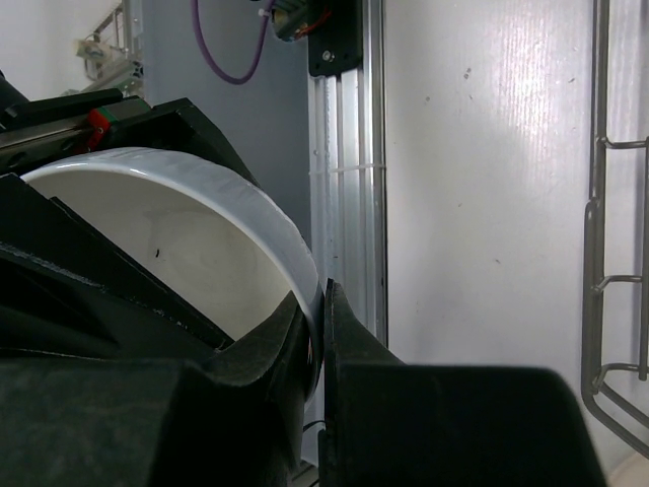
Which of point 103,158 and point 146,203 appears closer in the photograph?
point 103,158

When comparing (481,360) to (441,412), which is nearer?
(441,412)

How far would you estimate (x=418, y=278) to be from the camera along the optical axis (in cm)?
39.0

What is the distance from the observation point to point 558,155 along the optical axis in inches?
12.03

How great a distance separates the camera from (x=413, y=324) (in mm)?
396

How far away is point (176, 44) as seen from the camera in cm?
65.4

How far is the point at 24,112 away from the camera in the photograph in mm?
120

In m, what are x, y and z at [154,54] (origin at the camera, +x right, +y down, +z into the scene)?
(-0.317, -0.333, 0.705)

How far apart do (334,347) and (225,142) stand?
5.03 inches

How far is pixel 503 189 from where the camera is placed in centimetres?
33.4

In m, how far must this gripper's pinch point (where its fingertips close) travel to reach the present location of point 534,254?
0.240

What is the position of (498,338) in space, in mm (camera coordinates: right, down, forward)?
(143, 84, 343)

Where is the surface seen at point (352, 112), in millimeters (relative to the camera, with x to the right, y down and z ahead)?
(22, -139, 429)

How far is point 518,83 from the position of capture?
321 mm

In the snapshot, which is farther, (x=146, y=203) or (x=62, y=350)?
(x=146, y=203)

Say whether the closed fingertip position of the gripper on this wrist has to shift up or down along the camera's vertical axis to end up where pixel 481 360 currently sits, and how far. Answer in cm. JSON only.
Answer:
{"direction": "down", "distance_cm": 8.8}

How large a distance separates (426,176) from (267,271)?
0.258 m

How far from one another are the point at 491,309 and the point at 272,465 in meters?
0.315

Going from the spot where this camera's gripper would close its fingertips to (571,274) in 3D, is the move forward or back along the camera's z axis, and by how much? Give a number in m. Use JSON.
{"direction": "forward", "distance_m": 0.155}

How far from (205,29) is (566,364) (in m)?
0.631

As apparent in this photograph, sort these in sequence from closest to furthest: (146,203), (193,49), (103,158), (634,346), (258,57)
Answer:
(103,158) → (146,203) → (634,346) → (258,57) → (193,49)

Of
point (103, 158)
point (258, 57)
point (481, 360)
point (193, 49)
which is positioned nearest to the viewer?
point (103, 158)

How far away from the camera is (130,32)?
0.755 meters

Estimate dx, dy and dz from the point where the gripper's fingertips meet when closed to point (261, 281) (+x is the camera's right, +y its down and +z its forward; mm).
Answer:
(-24, -2, 14)

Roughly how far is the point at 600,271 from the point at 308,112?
33.5 centimetres

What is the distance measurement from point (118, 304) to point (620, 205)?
0.320 meters

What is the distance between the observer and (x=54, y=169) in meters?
0.102
